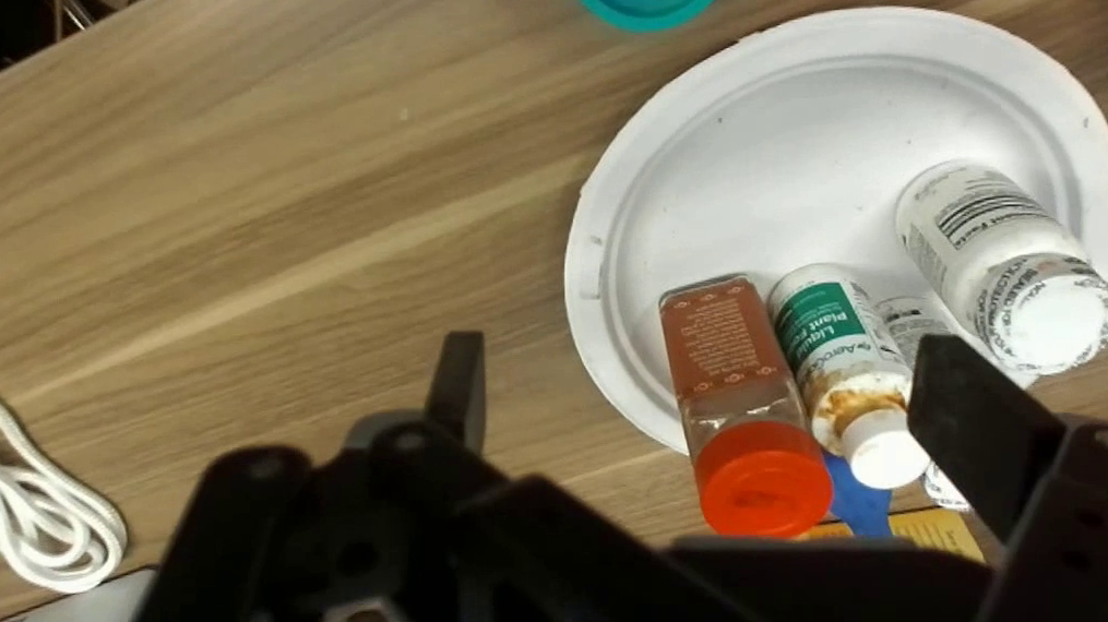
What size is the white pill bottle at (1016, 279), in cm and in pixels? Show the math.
Real size ≈ 8.9 cm
Edges: (915, 178), (1093, 356)
Size in pixels = √((1093 − 915)² + (356 − 178)²) = 252 px
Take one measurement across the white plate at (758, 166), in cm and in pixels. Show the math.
Real size ≈ 20.5 cm
Edges: (566, 304), (1087, 93)
Size in pixels = √((1087 − 566)² + (304 − 93)²) = 562 px
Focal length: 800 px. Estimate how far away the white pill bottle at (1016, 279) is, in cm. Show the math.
Depth = focal length × real size / size in pixels = 800 × 8.9 / 252 = 28.3 cm
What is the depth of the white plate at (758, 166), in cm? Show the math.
Depth = focal length × real size / size in pixels = 800 × 20.5 / 562 = 29.2 cm
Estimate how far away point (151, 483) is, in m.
0.413
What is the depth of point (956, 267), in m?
0.277
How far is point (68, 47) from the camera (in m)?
0.300
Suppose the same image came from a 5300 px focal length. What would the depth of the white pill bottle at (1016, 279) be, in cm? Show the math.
Depth = focal length × real size / size in pixels = 5300 × 8.9 / 252 = 187.2 cm
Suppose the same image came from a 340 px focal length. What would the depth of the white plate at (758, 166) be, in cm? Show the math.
Depth = focal length × real size / size in pixels = 340 × 20.5 / 562 = 12.4 cm
